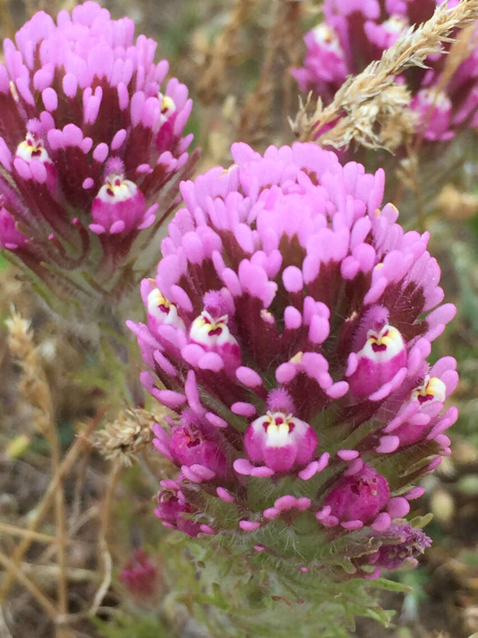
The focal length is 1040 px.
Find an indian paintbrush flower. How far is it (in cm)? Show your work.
Location: (297, 359)
Opposite edges: (277, 149), (313, 570)
Apparent size = sqrt((313 - 277)^2 + (570 - 149)^2) = 423 px
Actual size ≈ 4.2 cm
Depth = focal length * actual size / apparent size = 1040 * 4.2 / 423 = 10.3 cm
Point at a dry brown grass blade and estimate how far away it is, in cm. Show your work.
Location: (48, 430)
Opposite edges: (13, 310), (64, 634)
Apparent size = sqrt((64 - 13)^2 + (634 - 310)^2) = 328 px
Actual size ≈ 4.3 cm
Depth = focal length * actual size / apparent size = 1040 * 4.3 / 328 = 13.6 cm
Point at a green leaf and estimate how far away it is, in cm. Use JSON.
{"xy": [389, 585], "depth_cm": 11.3}
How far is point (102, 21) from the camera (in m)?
0.123
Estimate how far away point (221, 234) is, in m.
0.102
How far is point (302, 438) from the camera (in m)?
0.099
